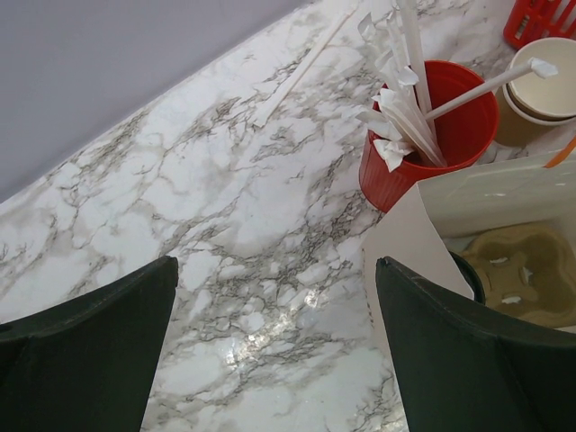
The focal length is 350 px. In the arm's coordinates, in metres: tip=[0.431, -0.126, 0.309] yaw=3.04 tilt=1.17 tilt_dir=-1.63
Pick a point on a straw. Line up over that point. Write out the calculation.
Straw: pixel (538, 67)
Where the gripper would land: (314, 303)
Error right in the image ≈ 0.174 m
Error up in the image ≈ 0.147 m
Image right, in the arm's axes = (cos(yaw), sin(yaw)) = (cos(3.04), sin(3.04)) = (-0.995, 0.101)
Image up, in the arm's axes = (-sin(yaw), cos(yaw)) = (-0.101, -0.995)
Move = error right × image right + error up × image up = 0.174 × (-0.995, 0.101) + 0.147 × (-0.101, -0.995) = (-0.188, -0.129) m
Target = tip + move = (0.431, -0.126) + (-0.188, -0.129) = (0.243, -0.255) m
Distance to move = √((-0.188)² + (-0.129)²) = 0.228 m
Lined up before the move (within 0.02 m)? 0.228 ≥ 0.02, so no
